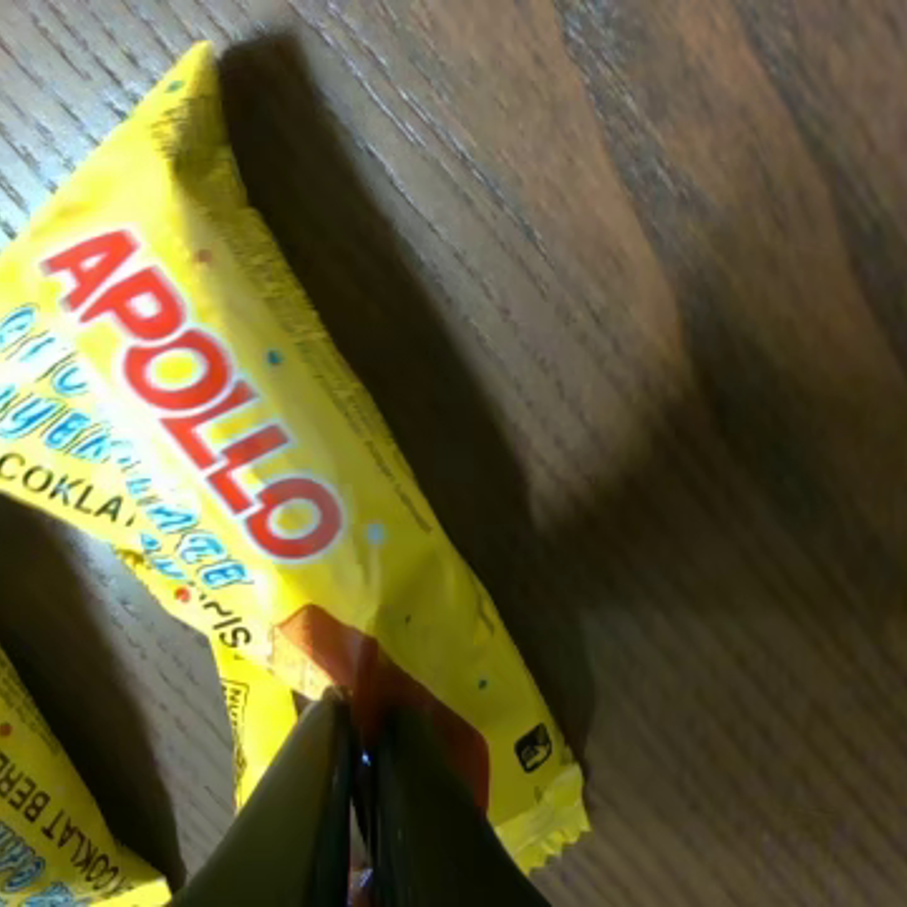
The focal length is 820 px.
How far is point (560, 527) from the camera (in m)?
0.10
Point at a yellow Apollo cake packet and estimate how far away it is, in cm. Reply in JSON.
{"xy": [127, 386], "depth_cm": 8.4}
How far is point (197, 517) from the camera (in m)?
0.09
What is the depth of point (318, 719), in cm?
8.5
